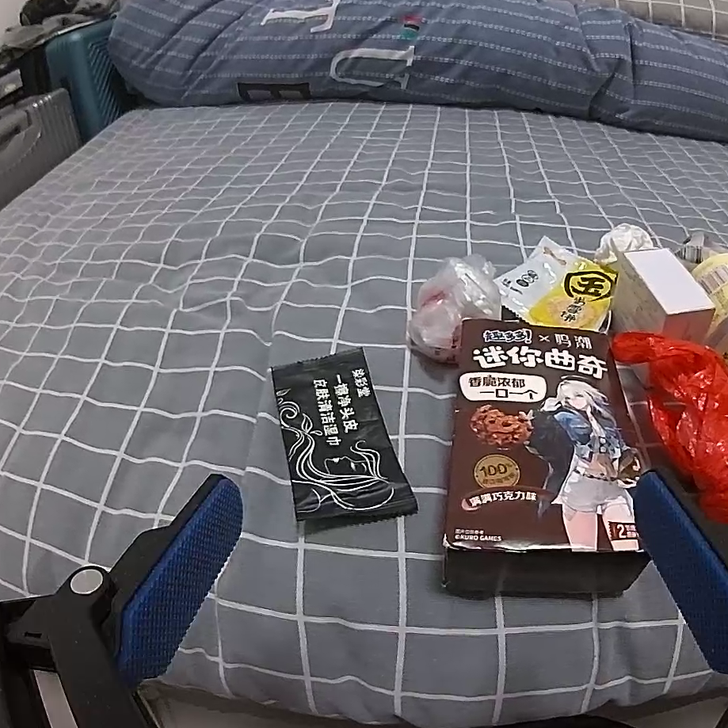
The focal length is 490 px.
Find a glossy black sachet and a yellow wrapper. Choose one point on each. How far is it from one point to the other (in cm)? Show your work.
Glossy black sachet: pixel (337, 436), depth ≈ 26.5 cm
Yellow wrapper: pixel (566, 290), depth ≈ 37.2 cm
Difference across the image ≈ 18.4 cm
Depth difference = 37.2 - 26.5 = 10.7 cm
Total distance = √(difference across the image² + depth difference²) = √(18.4² + 10.7²) = 21.3 cm
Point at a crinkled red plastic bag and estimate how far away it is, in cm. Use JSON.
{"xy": [716, 440], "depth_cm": 21.4}
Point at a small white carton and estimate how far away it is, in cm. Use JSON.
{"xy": [664, 290], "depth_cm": 28.5}
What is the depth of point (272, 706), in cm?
20.2
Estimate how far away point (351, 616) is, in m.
0.200
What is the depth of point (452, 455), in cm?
21.2
